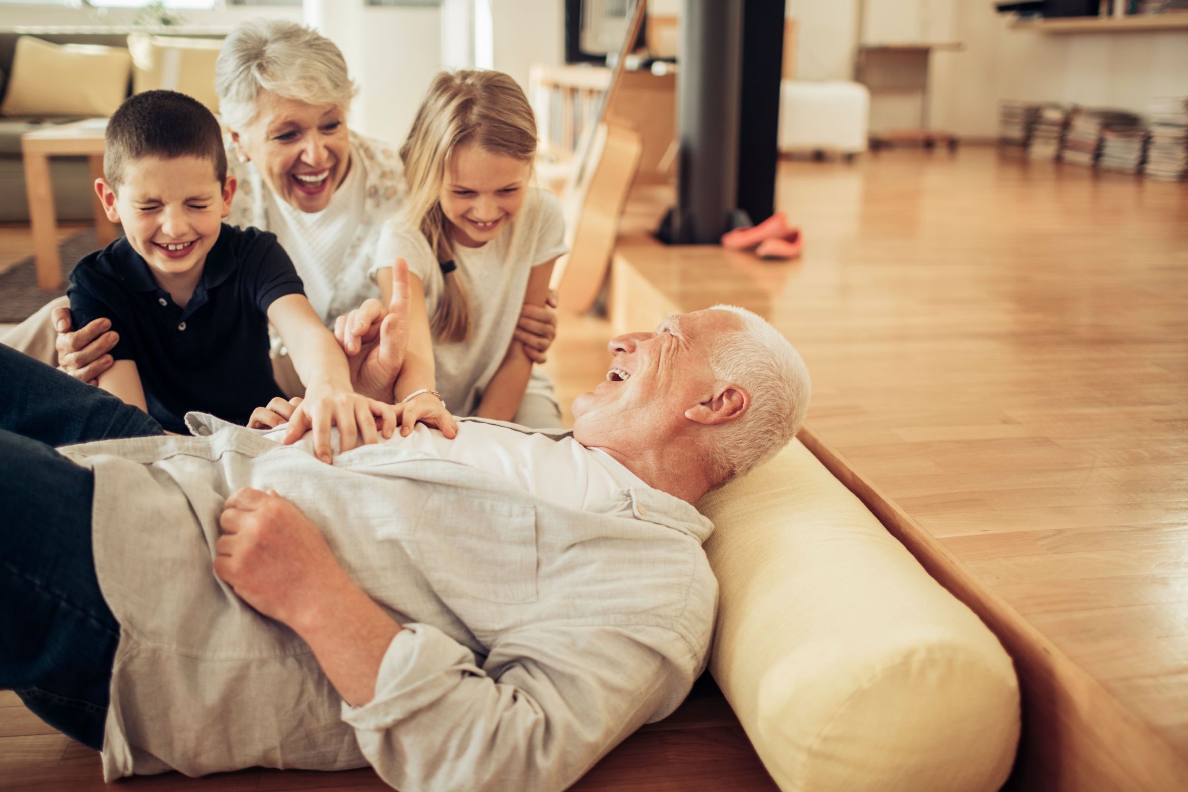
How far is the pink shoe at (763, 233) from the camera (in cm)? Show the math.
Edge pixels: (723, 246), (788, 221)
Actual size parallel to the image plane ≈ 25.1 cm
Size in the image = sqrt((788 - 723)^2 + (246 - 221)^2) = 70 px
Focal length ≈ 920 px
Depth = focal length * actual size / size in the image = 920 * 25.1 / 70 = 329.9 cm
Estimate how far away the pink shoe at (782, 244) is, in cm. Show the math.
Edge pixels: (755, 254), (802, 236)
Actual size parallel to the image plane ≈ 17.2 cm
Size in the image = sqrt((802 - 755)^2 + (254 - 236)^2) = 50 px
Depth = focal length * actual size / size in the image = 920 * 17.2 / 50 = 316.5 cm
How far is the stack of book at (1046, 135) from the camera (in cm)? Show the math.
Edge pixels: (1054, 104), (1041, 159)
Actual size parallel to the image plane ≈ 40.5 cm
Size in the image = sqrt((1054 - 1041)^2 + (159 - 104)^2) = 57 px
Depth = focal length * actual size / size in the image = 920 * 40.5 / 57 = 653.7 cm
